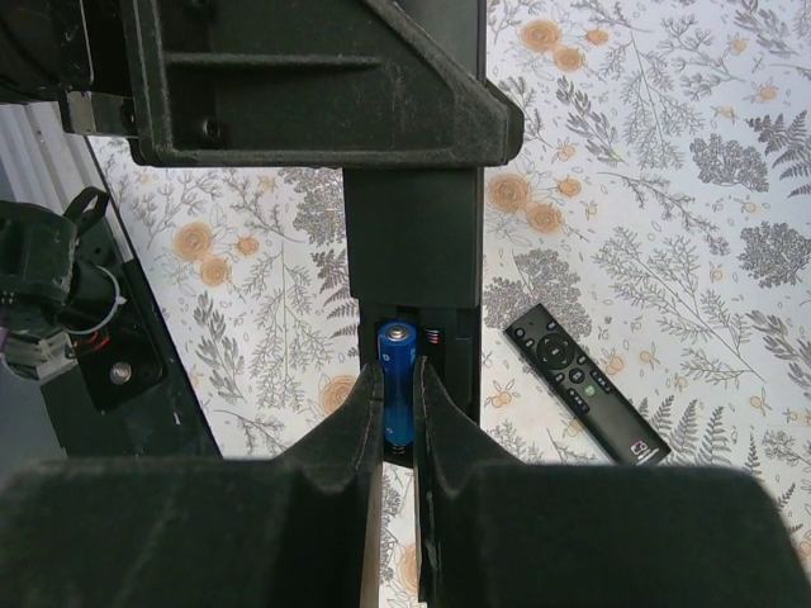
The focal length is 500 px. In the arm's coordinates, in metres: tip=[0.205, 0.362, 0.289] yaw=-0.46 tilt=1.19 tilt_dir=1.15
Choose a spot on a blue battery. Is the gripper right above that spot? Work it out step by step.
Blue battery: at (395, 336)
Going straight down, the gripper lands at: (401, 373)
Error right in the picture: about 0.001 m
Error up in the picture: about 0.007 m
Picture right, in the arm's axes = (cos(yaw), sin(yaw)) = (cos(-0.46), sin(-0.46)) = (0.896, -0.444)
Picture up, in the arm's axes = (-sin(yaw), cos(yaw)) = (0.444, 0.896)
Move = error right * picture right + error up * picture up = 0.001 * (0.896, -0.444) + 0.007 * (0.444, 0.896) = (0.004, 0.006) m
Target = tip + move = (0.205, 0.362) + (0.004, 0.006) = (0.209, 0.368) m
Length of the move = sqrt(0.004^2 + 0.006^2) = 0.007 m
Lined up (within 0.02 m)? 0.007 < 0.02, so yes
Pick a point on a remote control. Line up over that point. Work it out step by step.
Remote control: at (624, 433)
Going straight down, the gripper lands at: (401, 373)
Error right in the picture: about 0.142 m
Error up in the picture: about -0.001 m
Picture right, in the arm's axes = (cos(yaw), sin(yaw)) = (cos(-0.46), sin(-0.46)) = (0.896, -0.444)
Picture up, in the arm's axes = (-sin(yaw), cos(yaw)) = (0.444, 0.896)
Move = error right * picture right + error up * picture up = 0.142 * (0.896, -0.444) + (-0.001) * (0.444, 0.896) = (0.127, -0.064) m
Target = tip + move = (0.205, 0.362) + (0.127, -0.064) = (0.332, 0.298) m
Length of the move = sqrt(0.127^2 + (-0.064)^2) = 0.142 m
Already lined up (within 0.02 m)? 0.142 >= 0.02, so no
